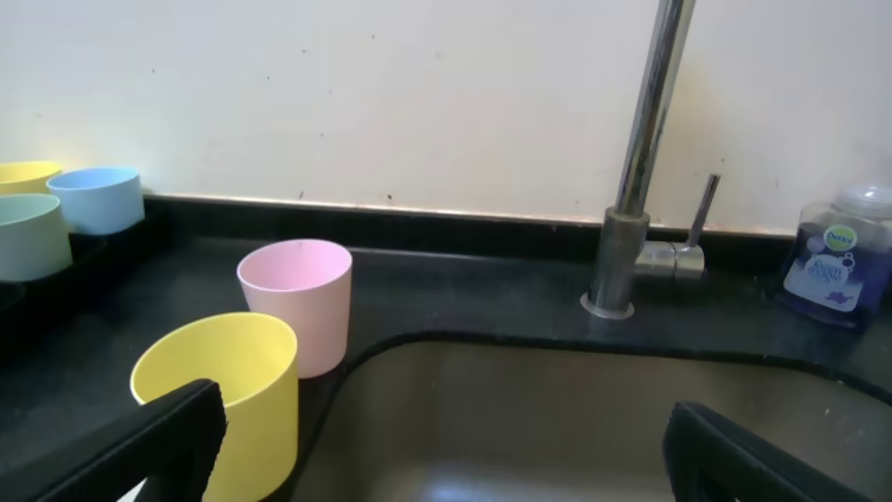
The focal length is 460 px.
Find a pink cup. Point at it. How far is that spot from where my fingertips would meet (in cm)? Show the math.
Where the fingertips would meet: pixel (445, 395), depth ≈ 9.9 cm
Pink cup: pixel (296, 272), depth ≈ 34.2 cm
Forward = object depth - fingertip depth = 34.2 - 9.9 = 24.3 cm
Right of the fingertips ≈ -11.1 cm
Down from the fingertips ≈ -1.8 cm
Total distance = √(forward² + right² + down²) = √(24.3² + (-11.1)² + (-1.8)²) = 26.8 cm
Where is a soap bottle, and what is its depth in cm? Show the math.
Pixel: (838, 267)
Edge pixels: (821, 319), (864, 185)
Span in the image = √((864 - 821)² + (319 - 185)²) = 141 px
True span ≈ 12.7 cm
Distance = focal length · true span / span in the image = 460 · 12.7 / 141 = 41.4 cm
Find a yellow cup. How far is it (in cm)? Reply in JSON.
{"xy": [233, 349], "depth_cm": 26.1}
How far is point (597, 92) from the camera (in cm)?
44.3
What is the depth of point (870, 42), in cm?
41.7
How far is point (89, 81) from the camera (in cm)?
47.1
